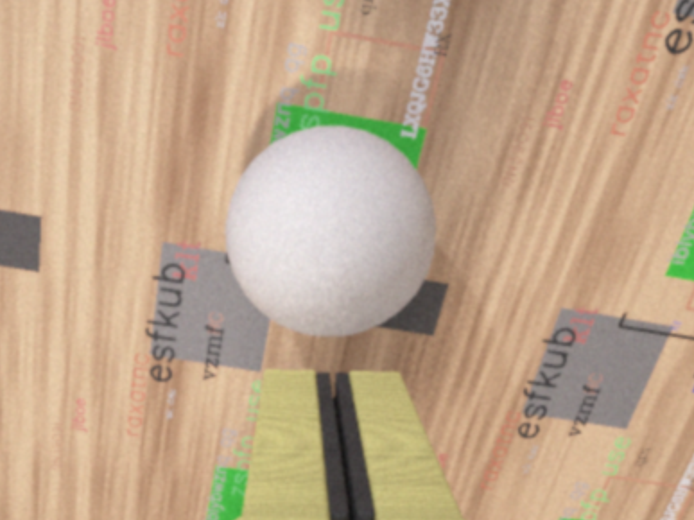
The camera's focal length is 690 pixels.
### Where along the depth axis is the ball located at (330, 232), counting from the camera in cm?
21.0 cm

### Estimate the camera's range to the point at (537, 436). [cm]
33.0 cm

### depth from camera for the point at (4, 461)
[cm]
31.1 cm

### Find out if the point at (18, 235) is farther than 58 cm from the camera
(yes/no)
No

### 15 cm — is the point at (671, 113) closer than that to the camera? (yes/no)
No

